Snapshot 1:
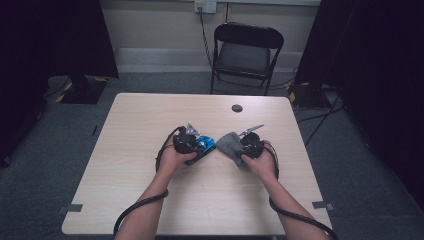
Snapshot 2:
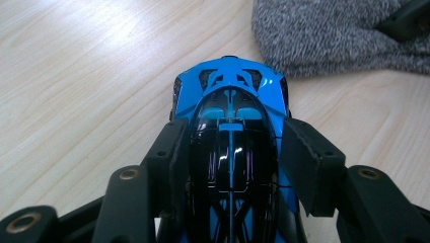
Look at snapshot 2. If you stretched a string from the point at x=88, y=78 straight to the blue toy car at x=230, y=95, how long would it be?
4.6 inches

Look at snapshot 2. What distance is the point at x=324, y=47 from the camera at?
5.5 inches

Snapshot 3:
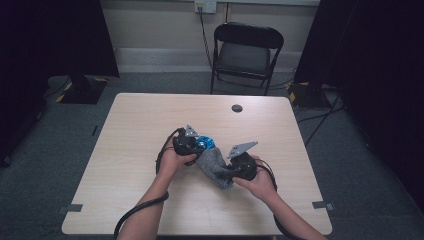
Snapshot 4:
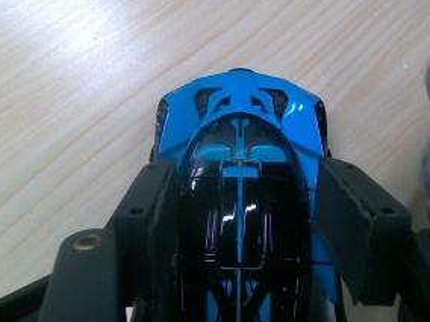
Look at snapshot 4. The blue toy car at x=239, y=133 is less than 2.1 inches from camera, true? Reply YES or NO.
NO

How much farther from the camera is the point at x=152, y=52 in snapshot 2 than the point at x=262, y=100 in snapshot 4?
2.0 inches

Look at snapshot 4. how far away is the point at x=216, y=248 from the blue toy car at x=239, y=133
1.7 inches

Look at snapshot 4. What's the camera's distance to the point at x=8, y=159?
6.0 inches

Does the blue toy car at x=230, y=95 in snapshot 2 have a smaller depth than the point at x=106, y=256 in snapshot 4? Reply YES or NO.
NO

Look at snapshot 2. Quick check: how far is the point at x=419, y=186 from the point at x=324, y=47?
3.8 inches

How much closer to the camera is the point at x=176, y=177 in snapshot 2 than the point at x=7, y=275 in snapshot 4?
2.2 inches

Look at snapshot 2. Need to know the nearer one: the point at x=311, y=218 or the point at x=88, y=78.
the point at x=311, y=218

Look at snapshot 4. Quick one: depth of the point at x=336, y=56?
6.8 inches

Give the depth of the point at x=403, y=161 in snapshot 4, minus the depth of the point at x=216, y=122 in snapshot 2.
1.8 inches

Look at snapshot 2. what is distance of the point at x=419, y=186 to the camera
4.8 inches

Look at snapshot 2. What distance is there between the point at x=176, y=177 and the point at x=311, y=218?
3.1 inches

